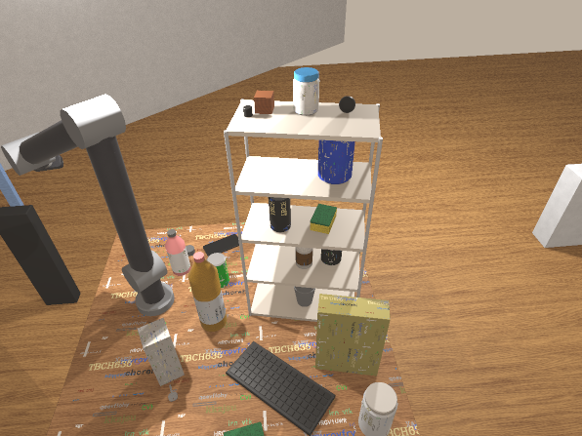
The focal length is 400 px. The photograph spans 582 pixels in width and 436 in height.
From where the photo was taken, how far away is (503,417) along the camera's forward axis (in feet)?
6.052

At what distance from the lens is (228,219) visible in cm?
294.6

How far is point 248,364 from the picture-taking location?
1.204 metres

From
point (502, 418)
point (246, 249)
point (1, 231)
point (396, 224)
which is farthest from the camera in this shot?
point (396, 224)

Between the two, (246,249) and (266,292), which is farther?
(246,249)

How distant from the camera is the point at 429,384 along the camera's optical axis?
6.459 feet

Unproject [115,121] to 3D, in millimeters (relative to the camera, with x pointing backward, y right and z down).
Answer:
(-933, -410, -226)

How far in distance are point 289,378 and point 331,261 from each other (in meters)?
0.369

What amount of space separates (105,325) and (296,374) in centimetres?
66.2

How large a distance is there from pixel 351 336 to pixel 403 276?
1523 mm

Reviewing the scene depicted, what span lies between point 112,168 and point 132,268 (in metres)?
0.384

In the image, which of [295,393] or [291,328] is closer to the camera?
[295,393]

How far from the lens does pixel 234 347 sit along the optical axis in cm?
126.6

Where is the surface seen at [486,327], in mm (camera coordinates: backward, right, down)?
(-2214, 1073, 600)

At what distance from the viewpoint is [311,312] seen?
1351 millimetres

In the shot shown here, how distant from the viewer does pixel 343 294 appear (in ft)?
4.622

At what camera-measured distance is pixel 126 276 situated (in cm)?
128.8
